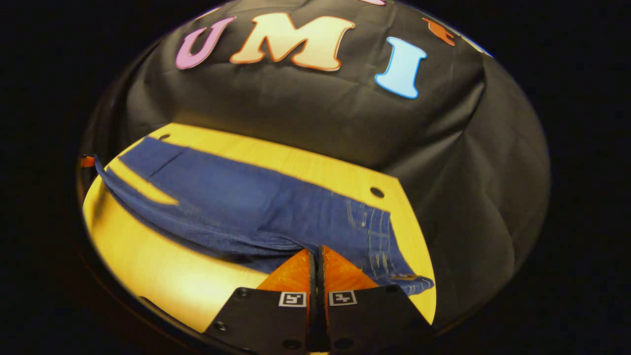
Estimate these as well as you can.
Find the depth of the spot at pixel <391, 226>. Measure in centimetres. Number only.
36.5
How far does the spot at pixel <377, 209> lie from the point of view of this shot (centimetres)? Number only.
39.8
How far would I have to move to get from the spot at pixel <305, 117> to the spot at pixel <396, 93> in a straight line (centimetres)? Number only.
31.5
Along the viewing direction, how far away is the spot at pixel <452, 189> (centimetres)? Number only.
59.9
